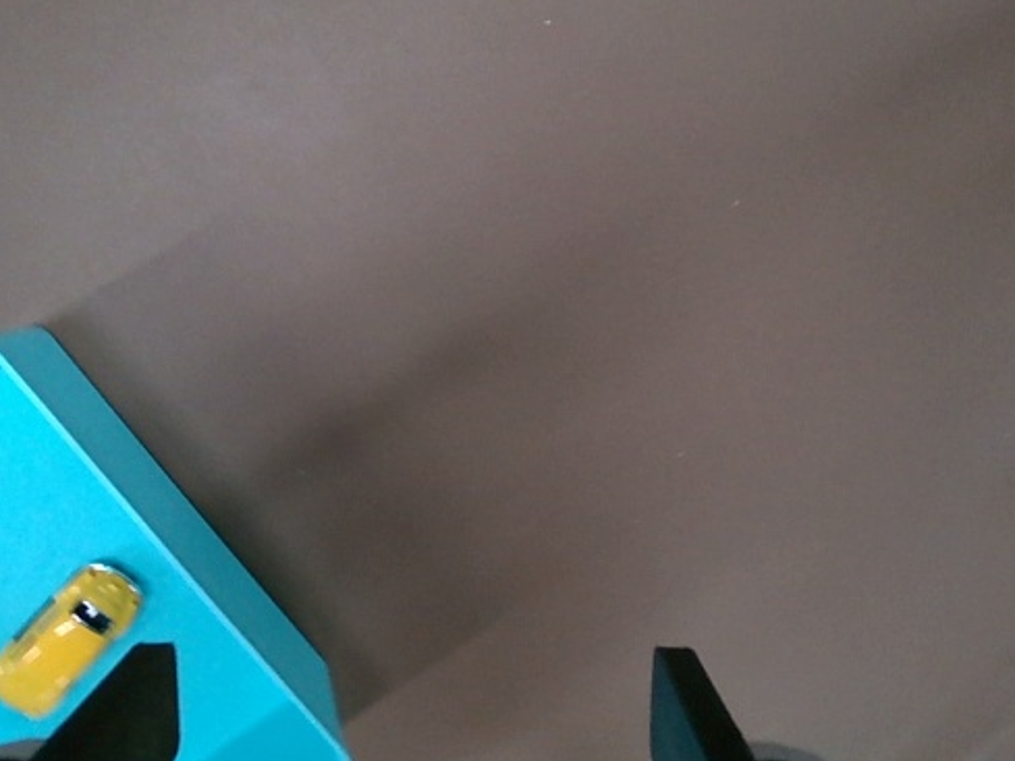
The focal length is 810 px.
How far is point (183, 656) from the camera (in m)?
0.535
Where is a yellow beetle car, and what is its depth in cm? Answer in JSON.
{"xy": [73, 629], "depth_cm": 48.0}
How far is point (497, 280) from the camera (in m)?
0.525
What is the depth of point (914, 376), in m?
0.603
